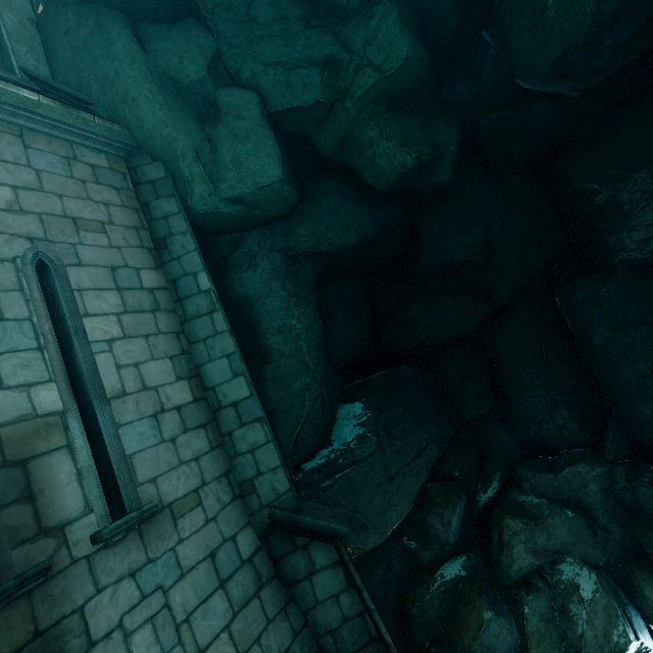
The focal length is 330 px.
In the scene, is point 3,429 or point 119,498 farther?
point 119,498

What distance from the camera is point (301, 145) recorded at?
631 centimetres

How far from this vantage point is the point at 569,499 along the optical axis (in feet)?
30.9

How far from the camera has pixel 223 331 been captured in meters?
4.64

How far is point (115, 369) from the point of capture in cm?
371

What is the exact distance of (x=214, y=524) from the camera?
378 centimetres

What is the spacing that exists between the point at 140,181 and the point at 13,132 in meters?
1.42

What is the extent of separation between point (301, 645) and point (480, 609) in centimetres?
752

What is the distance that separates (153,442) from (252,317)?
2.66m

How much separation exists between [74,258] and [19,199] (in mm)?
824

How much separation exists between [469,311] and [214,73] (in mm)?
8300

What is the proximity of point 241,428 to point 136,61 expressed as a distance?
568 centimetres

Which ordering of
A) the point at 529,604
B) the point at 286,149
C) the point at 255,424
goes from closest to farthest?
1. the point at 255,424
2. the point at 286,149
3. the point at 529,604

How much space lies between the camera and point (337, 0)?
5113 mm

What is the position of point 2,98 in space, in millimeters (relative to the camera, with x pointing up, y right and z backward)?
(2697, -3831, -3861)

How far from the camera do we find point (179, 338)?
4477 millimetres

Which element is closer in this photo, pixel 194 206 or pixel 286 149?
pixel 194 206

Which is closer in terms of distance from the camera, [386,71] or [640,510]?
[386,71]

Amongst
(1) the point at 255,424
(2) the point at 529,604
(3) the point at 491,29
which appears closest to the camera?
(1) the point at 255,424

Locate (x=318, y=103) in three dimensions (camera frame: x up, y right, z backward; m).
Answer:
(3.65, -0.13, -5.35)

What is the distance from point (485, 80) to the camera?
687cm

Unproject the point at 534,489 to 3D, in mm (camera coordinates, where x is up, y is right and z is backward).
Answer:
(-4821, 6151, -9672)

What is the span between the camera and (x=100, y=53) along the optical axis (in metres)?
5.02
